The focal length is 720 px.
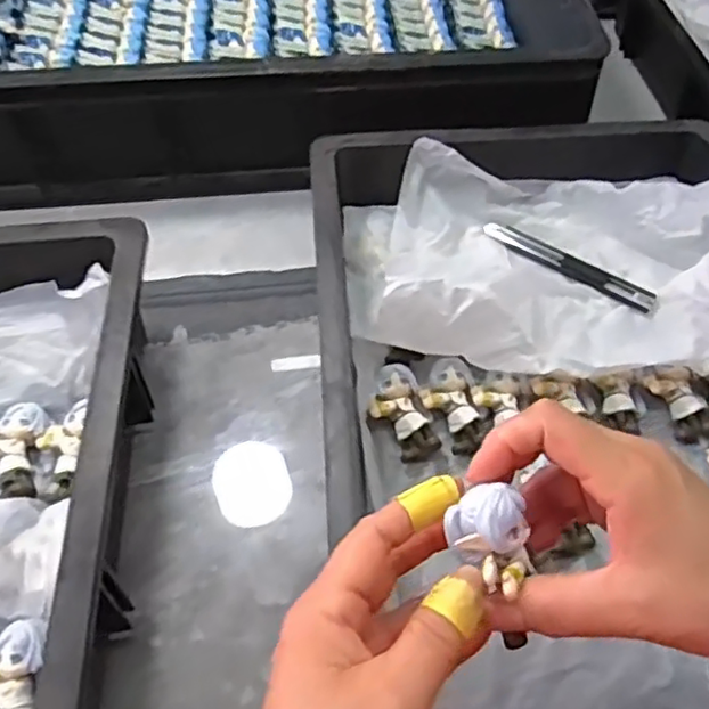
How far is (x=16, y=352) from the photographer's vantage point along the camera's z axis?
477mm

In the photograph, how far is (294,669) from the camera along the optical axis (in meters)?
0.246

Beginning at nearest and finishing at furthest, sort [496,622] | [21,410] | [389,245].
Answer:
[496,622], [21,410], [389,245]

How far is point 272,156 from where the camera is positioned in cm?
57.4

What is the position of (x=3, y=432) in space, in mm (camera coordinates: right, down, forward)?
(-205, 43, 453)

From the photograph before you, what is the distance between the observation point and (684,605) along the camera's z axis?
252 millimetres

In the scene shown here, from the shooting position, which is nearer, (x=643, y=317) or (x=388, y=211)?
(x=643, y=317)

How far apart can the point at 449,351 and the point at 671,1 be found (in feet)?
1.502

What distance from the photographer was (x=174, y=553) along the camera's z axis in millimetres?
439

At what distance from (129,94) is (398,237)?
0.751 ft

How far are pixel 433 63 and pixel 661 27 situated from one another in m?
0.260

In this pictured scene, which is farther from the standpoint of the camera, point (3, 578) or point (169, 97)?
point (169, 97)

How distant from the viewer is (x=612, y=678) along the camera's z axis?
0.372 metres

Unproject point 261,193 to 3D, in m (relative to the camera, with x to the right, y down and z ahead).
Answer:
(-0.077, -0.138, 0.605)

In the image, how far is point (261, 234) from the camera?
0.583 metres

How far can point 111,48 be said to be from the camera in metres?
0.698

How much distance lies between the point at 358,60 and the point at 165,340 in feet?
0.818

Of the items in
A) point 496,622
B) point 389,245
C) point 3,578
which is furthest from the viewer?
point 389,245

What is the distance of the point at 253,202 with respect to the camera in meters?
0.602

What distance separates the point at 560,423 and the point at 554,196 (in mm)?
315

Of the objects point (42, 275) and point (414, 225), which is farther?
point (414, 225)

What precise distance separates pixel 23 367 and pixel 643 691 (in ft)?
1.319

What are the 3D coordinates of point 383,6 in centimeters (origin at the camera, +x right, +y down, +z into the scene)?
(3.1, -37.4, 73.5)
